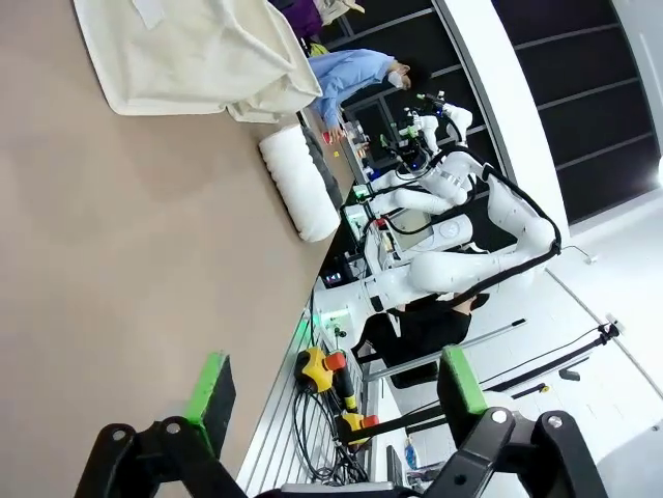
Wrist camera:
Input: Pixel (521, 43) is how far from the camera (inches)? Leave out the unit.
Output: 133.1
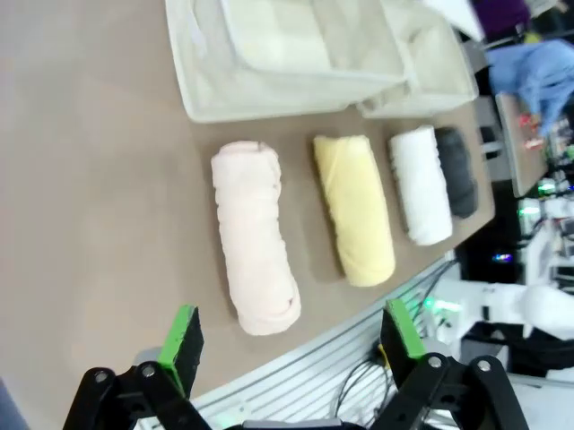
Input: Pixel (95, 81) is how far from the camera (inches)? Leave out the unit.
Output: 11.9
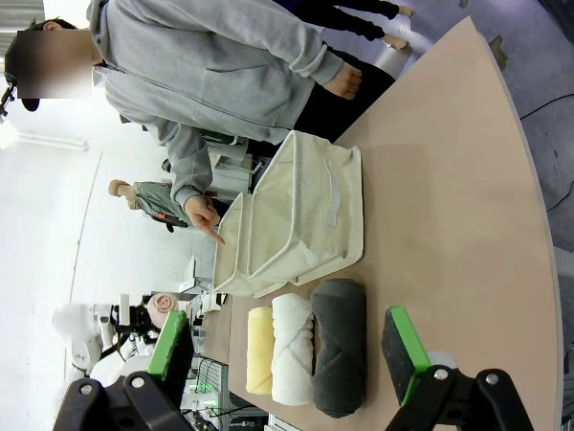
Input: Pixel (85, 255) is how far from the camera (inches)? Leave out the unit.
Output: 194.1
